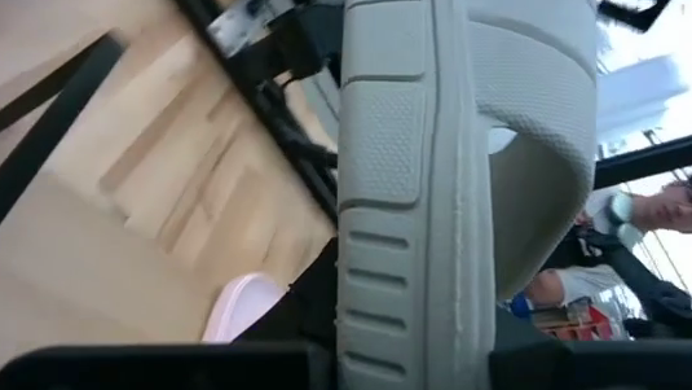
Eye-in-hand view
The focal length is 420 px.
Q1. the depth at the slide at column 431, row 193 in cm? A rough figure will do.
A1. 6 cm

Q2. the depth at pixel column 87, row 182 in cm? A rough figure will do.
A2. 36 cm

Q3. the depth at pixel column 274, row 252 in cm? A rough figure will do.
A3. 58 cm

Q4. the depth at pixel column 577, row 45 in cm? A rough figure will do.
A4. 8 cm

